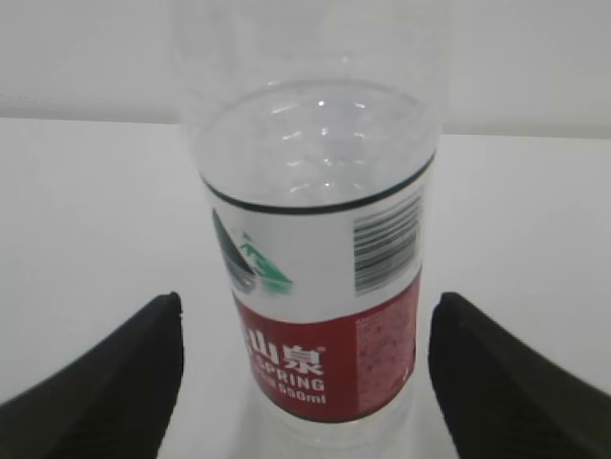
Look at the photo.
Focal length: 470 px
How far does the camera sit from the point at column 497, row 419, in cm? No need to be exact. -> 8 cm
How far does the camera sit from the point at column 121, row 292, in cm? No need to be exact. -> 25 cm
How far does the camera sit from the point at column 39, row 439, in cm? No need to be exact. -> 6 cm
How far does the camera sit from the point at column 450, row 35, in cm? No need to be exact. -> 32 cm
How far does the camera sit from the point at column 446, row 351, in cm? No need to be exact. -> 11 cm
